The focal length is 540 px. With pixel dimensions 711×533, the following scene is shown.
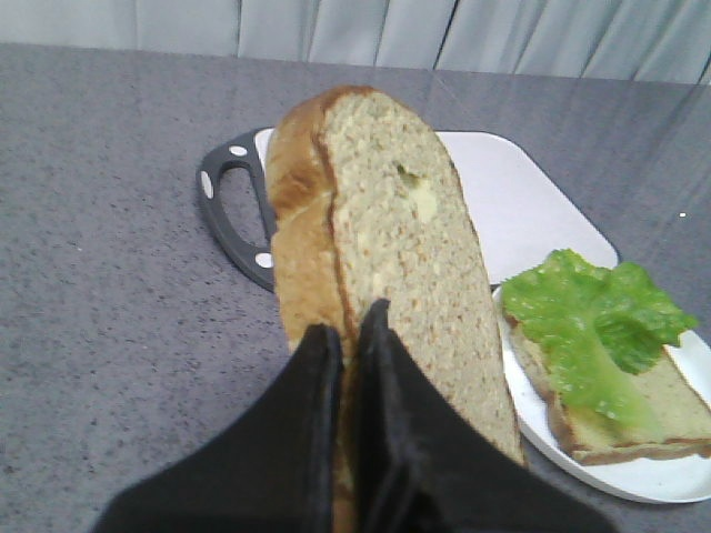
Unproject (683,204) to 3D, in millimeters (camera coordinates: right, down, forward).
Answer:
(362, -41, 608)

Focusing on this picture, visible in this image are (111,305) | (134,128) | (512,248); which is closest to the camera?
(111,305)

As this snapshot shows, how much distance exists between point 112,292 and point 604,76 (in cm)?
82.9

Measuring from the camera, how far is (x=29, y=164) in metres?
0.434

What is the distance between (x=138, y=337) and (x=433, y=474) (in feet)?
0.996

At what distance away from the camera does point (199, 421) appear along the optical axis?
300mm

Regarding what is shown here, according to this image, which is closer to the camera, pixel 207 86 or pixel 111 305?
pixel 111 305

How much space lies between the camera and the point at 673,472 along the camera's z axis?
1.082ft

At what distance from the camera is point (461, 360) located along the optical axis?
0.158 m

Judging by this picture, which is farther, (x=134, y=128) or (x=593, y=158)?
(x=593, y=158)

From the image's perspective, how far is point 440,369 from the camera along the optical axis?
0.146 metres

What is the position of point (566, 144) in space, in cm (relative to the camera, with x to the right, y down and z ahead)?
(25.5, -11.8, 66.7)

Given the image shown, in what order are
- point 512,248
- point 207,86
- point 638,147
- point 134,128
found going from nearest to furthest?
point 512,248
point 134,128
point 207,86
point 638,147

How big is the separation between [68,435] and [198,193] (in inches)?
8.64

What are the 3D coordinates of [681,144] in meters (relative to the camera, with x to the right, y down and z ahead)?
(0.437, -0.131, 0.740)

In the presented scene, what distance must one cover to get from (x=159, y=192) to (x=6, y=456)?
226mm

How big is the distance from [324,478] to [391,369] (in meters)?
0.027

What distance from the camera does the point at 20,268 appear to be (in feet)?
1.163

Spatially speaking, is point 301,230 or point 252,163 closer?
point 301,230

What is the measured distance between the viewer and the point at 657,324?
14.01 inches

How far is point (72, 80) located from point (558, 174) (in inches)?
20.31

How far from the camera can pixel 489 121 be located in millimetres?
677

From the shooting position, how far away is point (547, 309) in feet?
1.211
